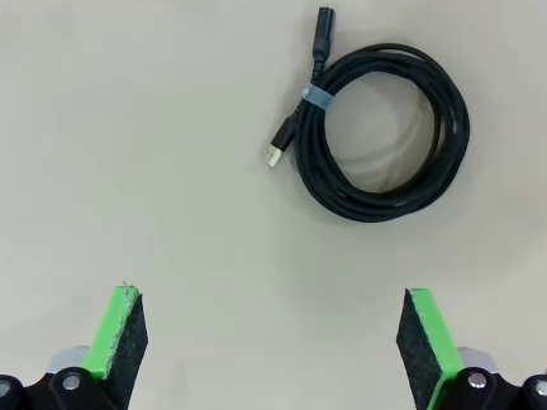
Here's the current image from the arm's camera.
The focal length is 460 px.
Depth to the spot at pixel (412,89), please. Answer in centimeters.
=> About 31.0 cm
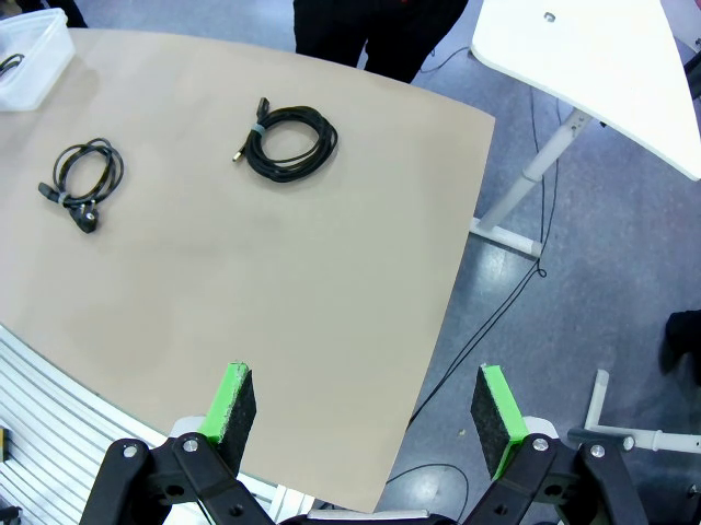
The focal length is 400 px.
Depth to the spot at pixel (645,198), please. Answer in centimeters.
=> About 158.2 cm
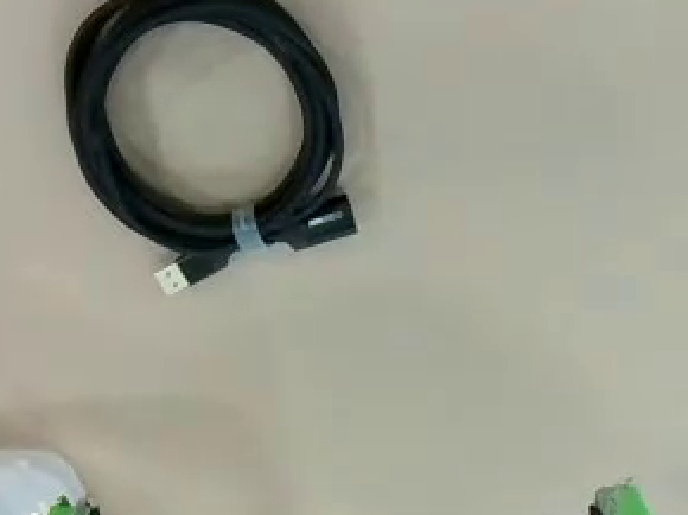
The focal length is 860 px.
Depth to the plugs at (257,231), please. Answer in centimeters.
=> About 37.5 cm
